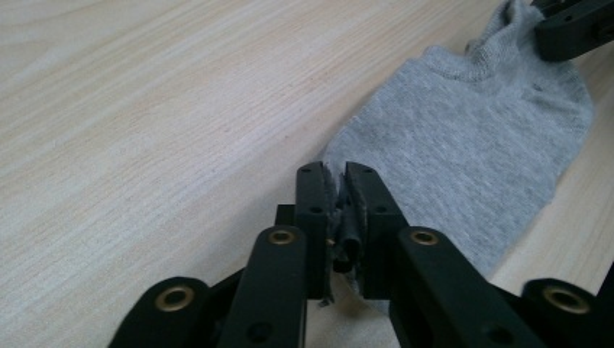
**Question:** How much is the distance from the point at x=60, y=216 to the point at x=575, y=18 (centimeters)?
**Answer:** 23cm

**Question:** Check: the sock at x=469, y=138 nearer than 20cm to camera?
**Answer:** yes

